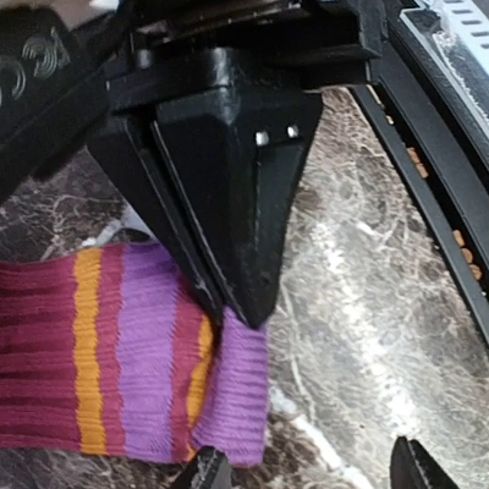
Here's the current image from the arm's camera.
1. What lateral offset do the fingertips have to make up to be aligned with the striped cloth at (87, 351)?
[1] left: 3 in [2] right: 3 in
[1]
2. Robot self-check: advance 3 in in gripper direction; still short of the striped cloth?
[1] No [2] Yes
[1]
